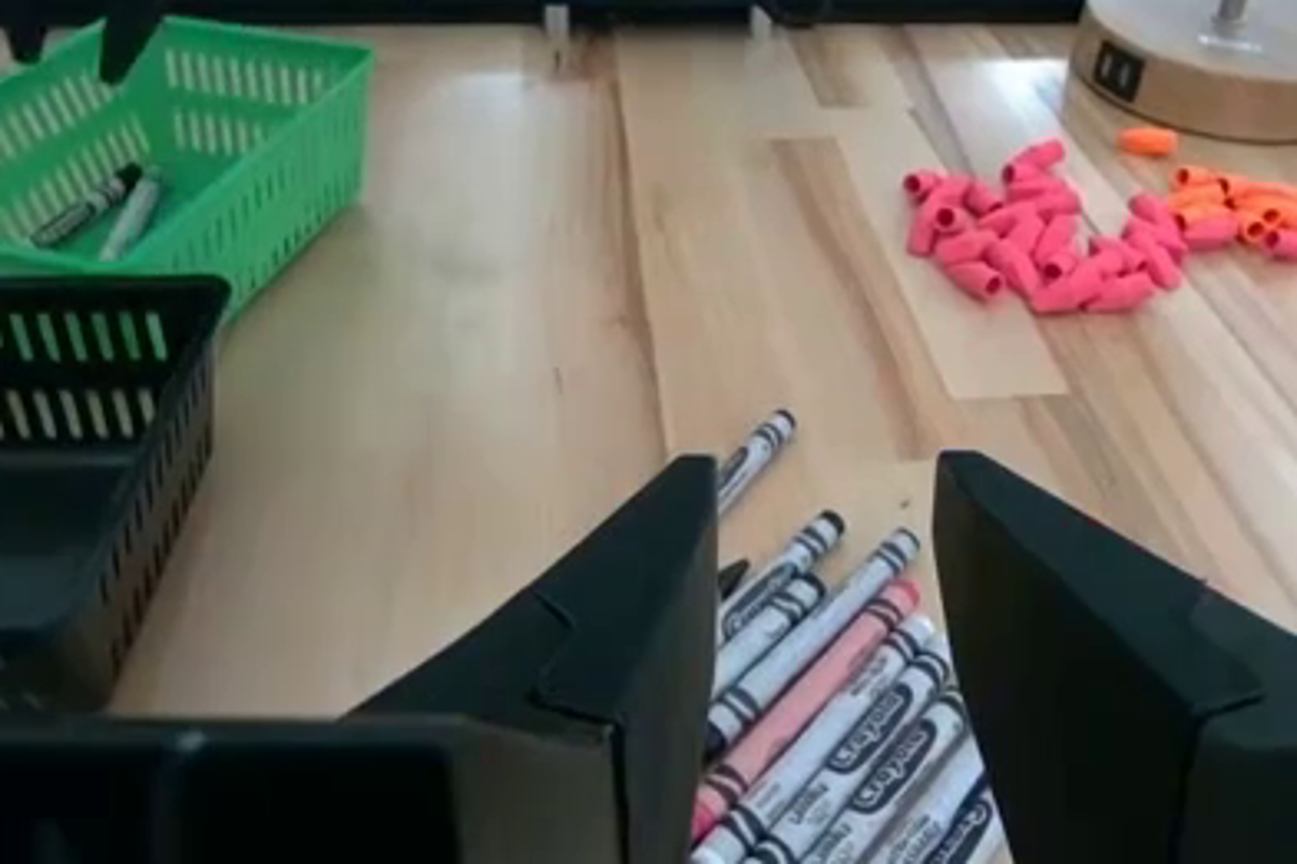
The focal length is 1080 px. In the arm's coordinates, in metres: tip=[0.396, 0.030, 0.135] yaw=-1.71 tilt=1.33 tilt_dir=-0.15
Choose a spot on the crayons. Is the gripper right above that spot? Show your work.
Crayons: pixel (828, 680)
Where the gripper would land: below the image
Offset right in the image ≈ 0.018 m
Offset up in the image ≈ 0.079 m
Image right, in the arm's axes = (cos(yaw), sin(yaw)) = (cos(-1.71), sin(-1.71)) = (-0.139, -0.990)
Image up, in the arm's axes = (-sin(yaw), cos(yaw)) = (0.990, -0.139)
Move = offset right × image right + offset up × image up = 0.018 × (-0.139, -0.990) + 0.079 × (0.990, -0.139) = (0.076, -0.029) m
New position = tip + move = (0.396, 0.030) + (0.076, -0.029) = (0.472, 0.001) m
Distance to move = √(0.076² + (-0.029)²) = 0.081 m
Lined up (within 0.02 m)? 0.081 ≥ 0.02, so no
